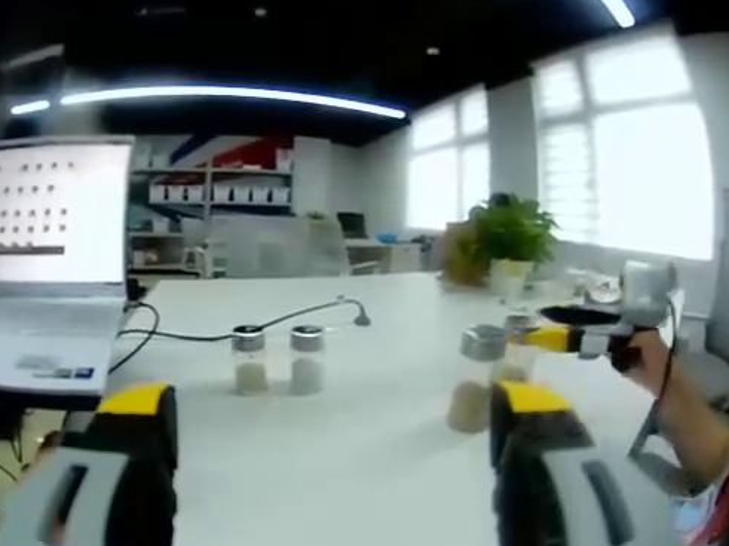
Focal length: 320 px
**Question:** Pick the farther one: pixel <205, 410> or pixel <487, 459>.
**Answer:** pixel <205, 410>

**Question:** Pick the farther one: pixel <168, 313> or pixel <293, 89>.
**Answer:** pixel <293, 89>

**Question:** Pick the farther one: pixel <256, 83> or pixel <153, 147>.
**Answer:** pixel <153, 147>

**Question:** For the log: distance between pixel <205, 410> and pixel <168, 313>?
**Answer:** 1.4 feet

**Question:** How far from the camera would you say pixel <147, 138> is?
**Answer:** 12.9 feet

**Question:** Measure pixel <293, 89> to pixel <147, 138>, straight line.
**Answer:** 9.1 feet

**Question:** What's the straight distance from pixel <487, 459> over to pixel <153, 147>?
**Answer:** 18.8 feet

